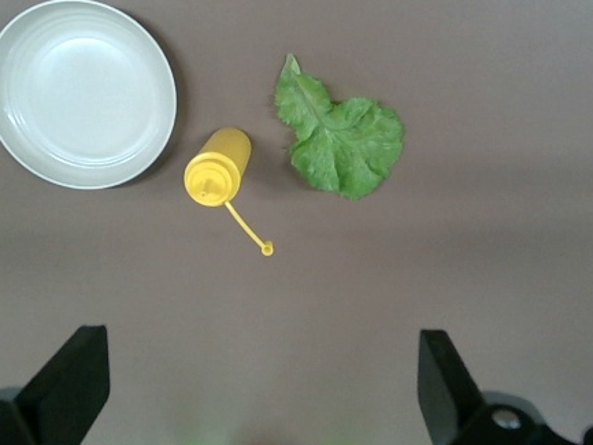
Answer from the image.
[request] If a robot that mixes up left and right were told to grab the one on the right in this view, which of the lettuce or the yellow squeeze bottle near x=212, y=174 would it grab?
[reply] The yellow squeeze bottle.
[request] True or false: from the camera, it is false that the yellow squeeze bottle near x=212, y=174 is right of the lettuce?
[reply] True.
